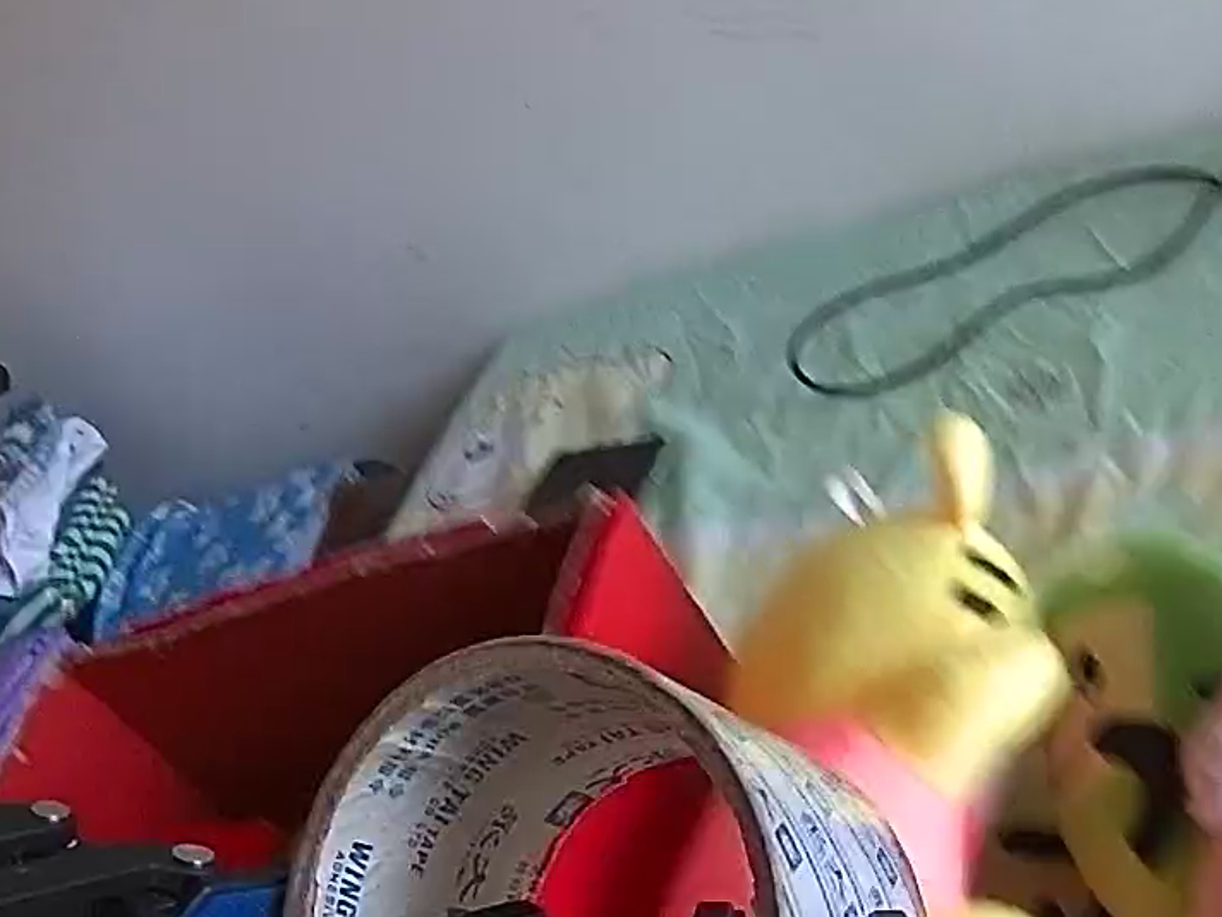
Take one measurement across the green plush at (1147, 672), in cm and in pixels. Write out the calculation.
Real size ≈ 9.7 cm
Opposite edges: (1079, 875), (1192, 540)
Size in the image = √((1192 − 1079)² + (875 − 540)²) = 354 px
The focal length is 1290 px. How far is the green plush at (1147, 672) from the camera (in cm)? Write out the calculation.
Depth = focal length × real size ÷ size in the image = 1290 × 9.7 ÷ 354 = 35.3 cm
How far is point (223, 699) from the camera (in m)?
0.49
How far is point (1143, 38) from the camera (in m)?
0.61
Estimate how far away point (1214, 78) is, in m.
0.62
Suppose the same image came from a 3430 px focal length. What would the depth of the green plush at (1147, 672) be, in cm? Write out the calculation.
Depth = focal length × real size ÷ size in the image = 3430 × 9.7 ÷ 354 = 94.0 cm
